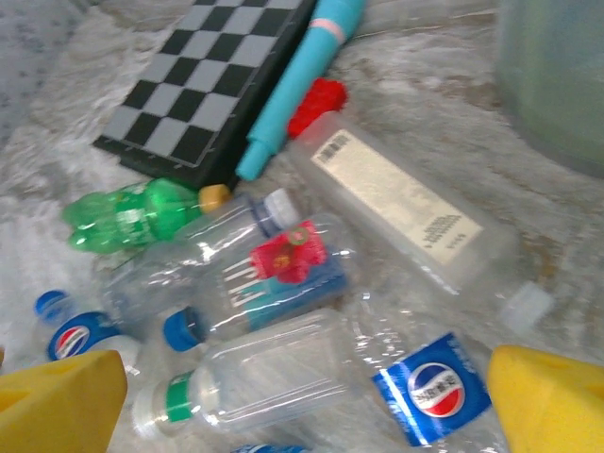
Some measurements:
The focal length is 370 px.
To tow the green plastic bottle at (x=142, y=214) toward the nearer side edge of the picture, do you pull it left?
yes

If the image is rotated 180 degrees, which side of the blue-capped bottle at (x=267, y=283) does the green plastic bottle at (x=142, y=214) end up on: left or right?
right

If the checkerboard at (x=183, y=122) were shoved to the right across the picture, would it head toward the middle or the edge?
the middle

